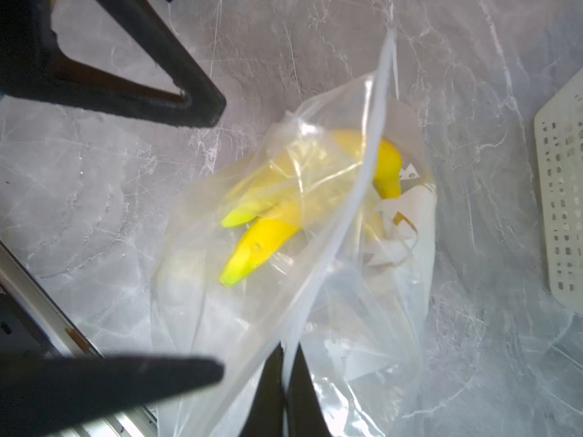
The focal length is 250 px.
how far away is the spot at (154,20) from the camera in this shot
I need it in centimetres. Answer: 7.6 centimetres
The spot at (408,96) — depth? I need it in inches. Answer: 11.2 inches
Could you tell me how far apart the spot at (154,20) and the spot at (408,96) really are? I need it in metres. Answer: 0.285 metres
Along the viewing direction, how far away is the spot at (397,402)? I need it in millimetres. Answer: 254 millimetres
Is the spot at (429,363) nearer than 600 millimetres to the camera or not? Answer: yep
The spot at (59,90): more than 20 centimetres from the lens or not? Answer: nope
